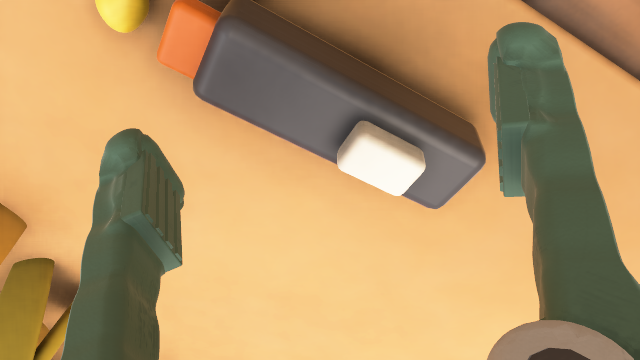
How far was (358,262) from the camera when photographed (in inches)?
9.70

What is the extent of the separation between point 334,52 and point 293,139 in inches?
1.35

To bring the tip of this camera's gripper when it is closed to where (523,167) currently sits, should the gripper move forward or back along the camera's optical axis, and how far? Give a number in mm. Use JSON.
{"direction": "back", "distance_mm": 39}

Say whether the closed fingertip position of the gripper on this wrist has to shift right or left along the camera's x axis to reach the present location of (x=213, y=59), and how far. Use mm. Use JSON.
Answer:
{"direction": "left", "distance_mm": 34}

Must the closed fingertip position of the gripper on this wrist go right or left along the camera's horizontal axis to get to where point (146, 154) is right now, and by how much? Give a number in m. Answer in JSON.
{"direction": "left", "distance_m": 0.050}

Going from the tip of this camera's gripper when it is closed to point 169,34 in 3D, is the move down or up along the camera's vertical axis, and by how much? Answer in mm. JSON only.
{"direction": "up", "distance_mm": 29}

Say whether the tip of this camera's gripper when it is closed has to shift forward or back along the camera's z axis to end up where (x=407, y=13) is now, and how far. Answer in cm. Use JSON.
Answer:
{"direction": "forward", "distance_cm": 2.3}

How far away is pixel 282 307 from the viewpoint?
0.278 meters

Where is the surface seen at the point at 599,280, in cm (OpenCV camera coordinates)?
(3.9, 1.4, 6.3)

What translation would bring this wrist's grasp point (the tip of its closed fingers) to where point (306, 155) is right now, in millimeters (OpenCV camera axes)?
(-6, 7, 67)

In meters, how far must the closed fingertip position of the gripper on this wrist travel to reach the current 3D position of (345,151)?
0.022

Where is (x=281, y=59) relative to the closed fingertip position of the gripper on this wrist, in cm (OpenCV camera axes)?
(-1.2, -2.1, 0.8)

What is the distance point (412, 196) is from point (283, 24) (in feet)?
0.267

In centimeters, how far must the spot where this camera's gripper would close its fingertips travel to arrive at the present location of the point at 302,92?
1.9

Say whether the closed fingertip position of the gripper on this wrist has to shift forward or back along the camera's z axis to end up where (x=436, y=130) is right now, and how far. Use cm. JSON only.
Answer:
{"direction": "forward", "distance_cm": 2.4}

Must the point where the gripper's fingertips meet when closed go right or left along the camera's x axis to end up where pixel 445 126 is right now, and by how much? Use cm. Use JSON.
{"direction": "right", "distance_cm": 4.6}

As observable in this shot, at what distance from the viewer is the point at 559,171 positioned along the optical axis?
81mm

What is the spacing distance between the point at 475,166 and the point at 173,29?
0.380 feet

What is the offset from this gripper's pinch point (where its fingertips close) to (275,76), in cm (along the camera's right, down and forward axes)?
(-1.4, -1.6, 1.1)

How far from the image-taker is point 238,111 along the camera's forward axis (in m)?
0.156
